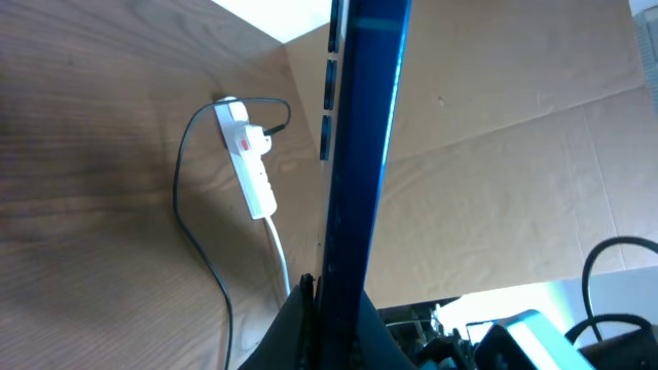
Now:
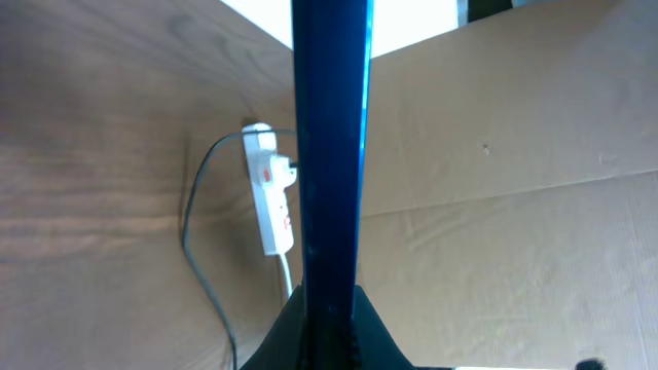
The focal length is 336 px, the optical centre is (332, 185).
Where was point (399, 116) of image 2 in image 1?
hidden
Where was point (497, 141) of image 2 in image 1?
[449, 92]
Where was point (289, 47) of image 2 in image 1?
[243, 19]
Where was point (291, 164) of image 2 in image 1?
[265, 132]
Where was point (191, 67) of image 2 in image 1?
[156, 47]
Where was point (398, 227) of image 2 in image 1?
hidden
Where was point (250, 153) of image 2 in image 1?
[225, 126]
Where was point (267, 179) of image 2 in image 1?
[245, 148]
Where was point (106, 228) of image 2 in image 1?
[110, 204]
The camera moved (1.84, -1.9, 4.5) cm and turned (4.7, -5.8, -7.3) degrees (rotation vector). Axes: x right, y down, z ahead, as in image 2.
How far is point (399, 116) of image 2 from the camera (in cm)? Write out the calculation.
Same point in image 1: hidden, so can't triangulate
Depth ≈ 86.9 cm
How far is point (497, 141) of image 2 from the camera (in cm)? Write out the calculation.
Same point in image 1: (449, 92)
Lens distortion: small
With the camera's turn undone = (449, 92) rotated by (-4.7, 5.8, 7.3) degrees = (496, 136)
Parallax in y = 136 − 141 = -5 px, too small to triangulate
Depth ≈ 77.4 cm
